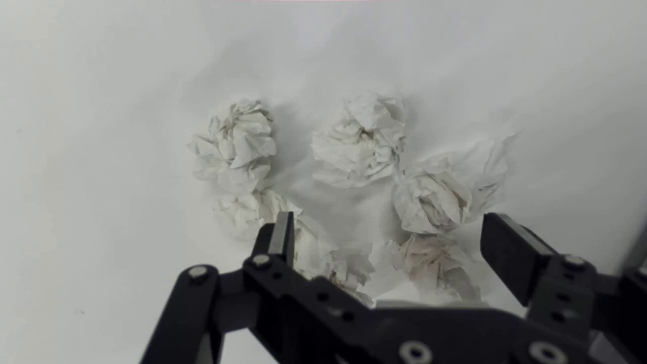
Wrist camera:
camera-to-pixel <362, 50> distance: 18.0 cm.
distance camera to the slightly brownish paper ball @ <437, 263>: 22.0 cm.
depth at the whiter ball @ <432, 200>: 19.1 cm.
